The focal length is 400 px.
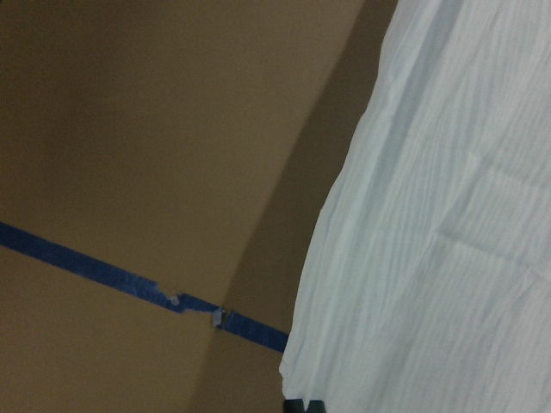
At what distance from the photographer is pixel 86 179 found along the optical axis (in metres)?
0.188

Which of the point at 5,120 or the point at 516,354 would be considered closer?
the point at 5,120

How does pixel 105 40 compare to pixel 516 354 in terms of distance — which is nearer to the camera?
pixel 105 40

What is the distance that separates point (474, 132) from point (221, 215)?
0.132 m

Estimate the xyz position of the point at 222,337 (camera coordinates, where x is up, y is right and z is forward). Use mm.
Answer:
(-63, -26, 196)

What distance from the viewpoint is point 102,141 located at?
18.8 centimetres

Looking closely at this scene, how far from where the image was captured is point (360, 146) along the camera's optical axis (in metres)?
0.192

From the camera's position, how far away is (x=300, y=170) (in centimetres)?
20.0

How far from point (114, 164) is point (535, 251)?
0.709 ft

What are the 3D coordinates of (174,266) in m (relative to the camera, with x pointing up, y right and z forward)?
(-0.028, -0.049, 0.193)

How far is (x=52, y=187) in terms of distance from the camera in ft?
0.610

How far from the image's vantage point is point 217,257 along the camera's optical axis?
0.196 m

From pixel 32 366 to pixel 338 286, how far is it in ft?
0.484

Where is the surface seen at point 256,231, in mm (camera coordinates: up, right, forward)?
(-11, -9, 198)

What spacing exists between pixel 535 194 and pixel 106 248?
21.6 centimetres

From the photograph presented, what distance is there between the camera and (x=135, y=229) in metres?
0.191

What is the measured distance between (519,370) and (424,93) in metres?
0.153

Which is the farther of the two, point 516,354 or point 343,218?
point 516,354

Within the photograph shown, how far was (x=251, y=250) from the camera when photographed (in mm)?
198

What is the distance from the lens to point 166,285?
0.634 ft

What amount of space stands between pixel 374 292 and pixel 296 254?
4.1 centimetres
